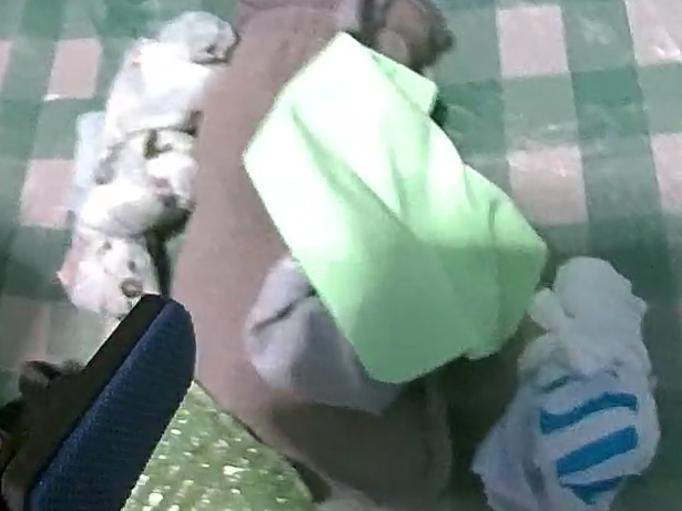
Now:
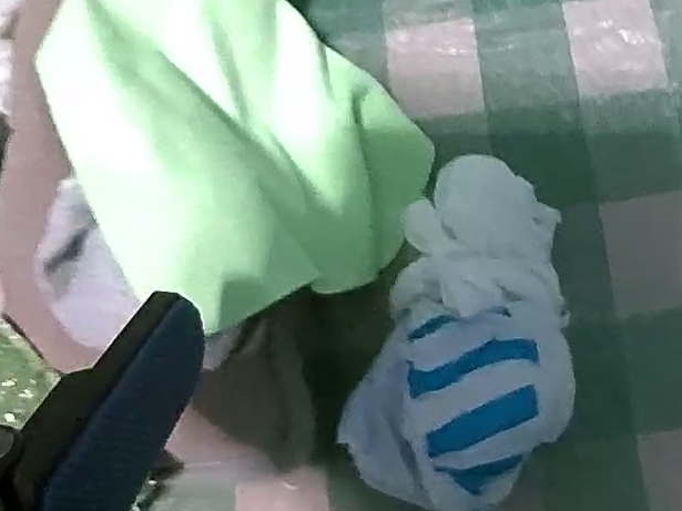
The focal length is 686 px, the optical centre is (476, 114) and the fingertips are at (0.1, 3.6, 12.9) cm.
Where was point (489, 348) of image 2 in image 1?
[602, 398]
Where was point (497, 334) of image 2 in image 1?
[608, 388]
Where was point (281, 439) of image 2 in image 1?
[422, 472]
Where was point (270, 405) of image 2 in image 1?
[416, 444]
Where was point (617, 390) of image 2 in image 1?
out of view
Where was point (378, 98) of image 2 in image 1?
[507, 207]
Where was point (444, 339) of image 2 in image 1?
[570, 391]
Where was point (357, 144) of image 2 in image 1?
[491, 243]
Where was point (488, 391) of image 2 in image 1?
[600, 430]
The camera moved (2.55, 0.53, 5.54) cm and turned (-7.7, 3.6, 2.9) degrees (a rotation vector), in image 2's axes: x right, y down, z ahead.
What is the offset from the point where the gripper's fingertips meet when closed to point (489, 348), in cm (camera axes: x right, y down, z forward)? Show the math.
In image 1: (602, 398)
Lens distortion: too large to triangulate
Estimated depth ≈ 14.2 cm
Right of the camera ≈ 0.3 cm
Down from the camera ≈ 5.1 cm
Offset = (right, down, depth) − fingertips = (0.3, 5.1, 14.2) − (0.1, 3.6, 12.9) = (0.2, 1.5, 1.3) cm
Between the fingers? maybe
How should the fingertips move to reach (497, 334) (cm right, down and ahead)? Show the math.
In image 1: (608, 388)
Lens distortion: too large to triangulate
Estimated depth ≈ 14.4 cm
Right of the camera ≈ 0.5 cm
Down from the camera ≈ 4.8 cm
Offset = (right, down, depth) − fingertips = (0.5, 4.8, 14.4) − (0.1, 3.6, 12.9) = (0.4, 1.2, 1.5) cm
Between the fingers? maybe
